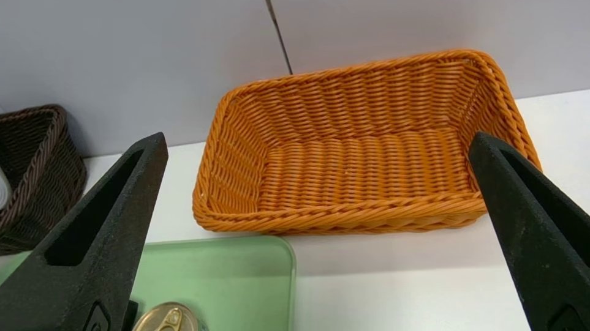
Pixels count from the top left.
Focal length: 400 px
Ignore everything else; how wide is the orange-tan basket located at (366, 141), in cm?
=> 18.4 centimetres
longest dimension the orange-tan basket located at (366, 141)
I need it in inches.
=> 11.9 inches
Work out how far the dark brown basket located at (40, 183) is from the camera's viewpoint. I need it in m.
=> 0.462 metres
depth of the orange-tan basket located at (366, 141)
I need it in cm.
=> 47.5 centimetres
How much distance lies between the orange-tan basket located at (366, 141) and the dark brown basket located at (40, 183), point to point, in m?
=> 0.387 metres
